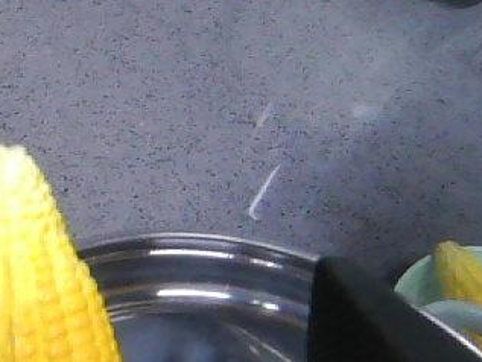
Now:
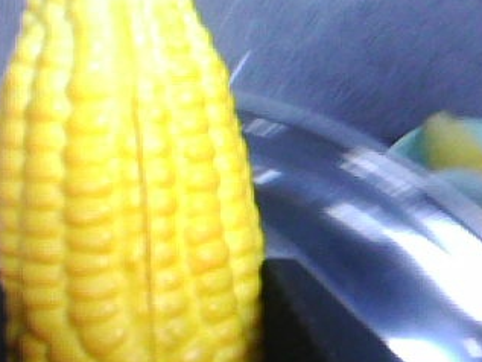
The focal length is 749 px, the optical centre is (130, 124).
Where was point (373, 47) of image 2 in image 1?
[383, 177]
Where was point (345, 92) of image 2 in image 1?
[359, 219]
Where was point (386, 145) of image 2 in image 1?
[401, 270]
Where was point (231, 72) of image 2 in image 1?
[249, 203]
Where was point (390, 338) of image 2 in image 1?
out of view
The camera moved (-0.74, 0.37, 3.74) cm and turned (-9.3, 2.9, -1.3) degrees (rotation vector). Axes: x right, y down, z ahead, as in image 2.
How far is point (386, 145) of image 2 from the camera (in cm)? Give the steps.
Same point in image 1: (401, 270)
Lens distortion: small
Corrected for the turn = (401, 270) rotated by (9.3, -2.9, 1.3) degrees = (352, 151)
Parallax in x = 352 − 386 = -34 px
Pixels from centre = 352 − 130 = 222 px
Depth = (focal length × move right − pixels from centre × move ahead) ÷ parallax = (749 × (-0.74) − 222 × 3.74) ÷ (-34) = (-554.26 − 830.28) ÷ (-34) = -1384.54 ÷ (-34) = 40.7 cm
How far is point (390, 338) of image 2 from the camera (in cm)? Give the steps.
Same point in image 1: out of view, so can't triangulate
Estimated depth ≈ 19.5 cm
